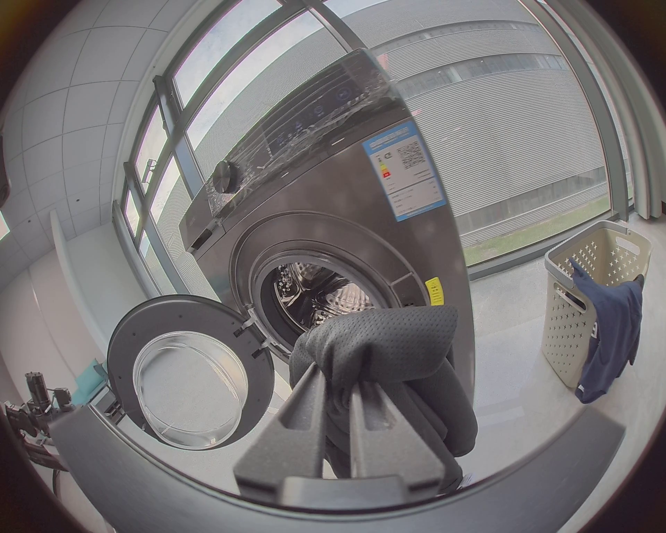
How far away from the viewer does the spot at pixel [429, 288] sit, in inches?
9.7 in.

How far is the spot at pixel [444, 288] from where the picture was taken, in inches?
9.3 in.

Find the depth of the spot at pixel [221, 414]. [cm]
31.8 cm.

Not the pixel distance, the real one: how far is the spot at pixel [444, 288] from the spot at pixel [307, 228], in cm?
22.6 cm.

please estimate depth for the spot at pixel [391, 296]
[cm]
28.3 cm.

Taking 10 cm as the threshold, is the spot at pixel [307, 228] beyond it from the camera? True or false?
True.

